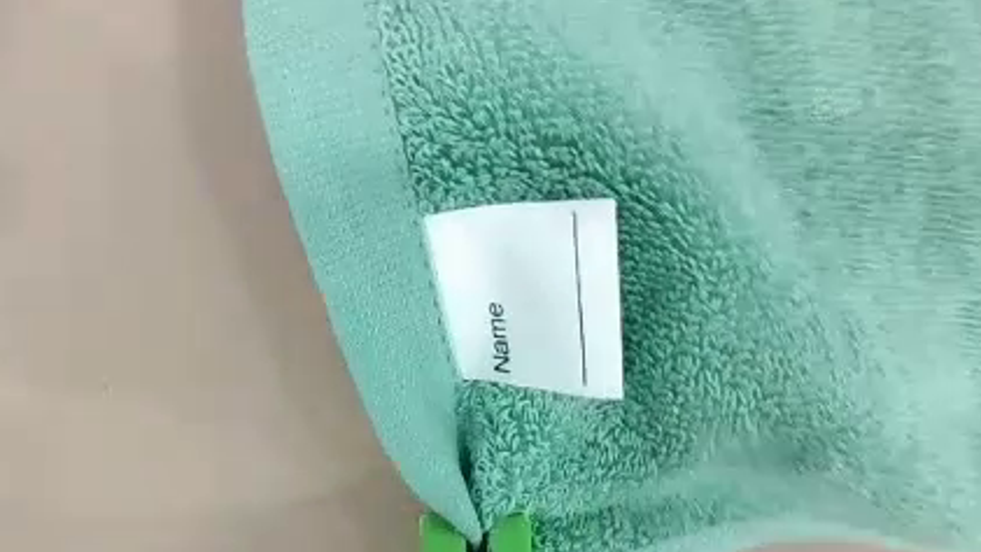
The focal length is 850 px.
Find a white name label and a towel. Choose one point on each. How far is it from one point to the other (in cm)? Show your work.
White name label: pixel (525, 299), depth: about 13.5 cm
Towel: pixel (744, 140), depth: about 13.8 cm
Difference in the image plane: about 4.9 cm
Depth difference = 13.8 - 13.5 = 0.3 cm
Straight-line distance = sqrt(difference in the image plane^2 + depth difference^2) = sqrt(4.9^2 + 0.3^2) = 4.9 cm
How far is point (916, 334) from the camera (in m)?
0.153
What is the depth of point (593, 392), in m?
0.140
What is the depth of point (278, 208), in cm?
14.7
